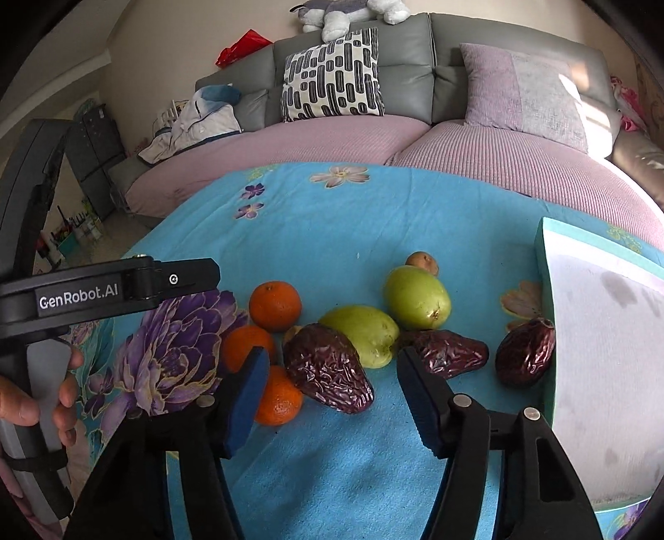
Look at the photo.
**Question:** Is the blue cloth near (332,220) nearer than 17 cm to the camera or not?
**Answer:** no

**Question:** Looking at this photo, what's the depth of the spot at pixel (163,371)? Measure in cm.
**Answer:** It's roughly 16.5 cm from the lens.

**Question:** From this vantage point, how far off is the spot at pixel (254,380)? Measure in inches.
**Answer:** About 3.7 in.

